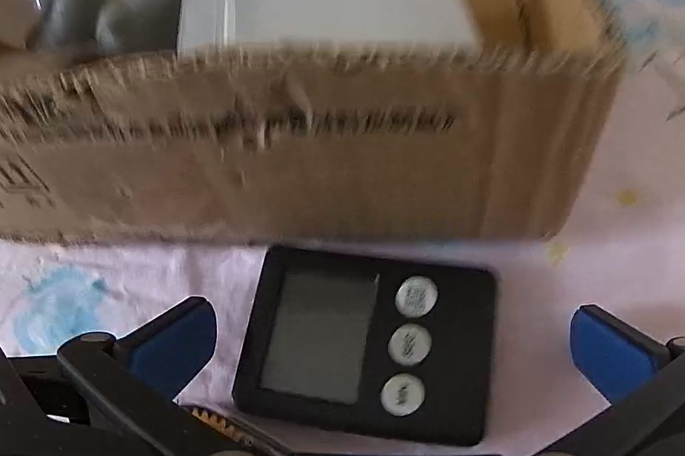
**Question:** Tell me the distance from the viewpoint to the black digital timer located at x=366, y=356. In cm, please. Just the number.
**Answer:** 14.2

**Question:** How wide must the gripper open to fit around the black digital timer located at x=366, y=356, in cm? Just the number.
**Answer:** 6.8

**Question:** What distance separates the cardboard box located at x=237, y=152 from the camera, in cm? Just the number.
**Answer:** 12.6

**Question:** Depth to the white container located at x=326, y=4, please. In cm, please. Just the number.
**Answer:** 14.7

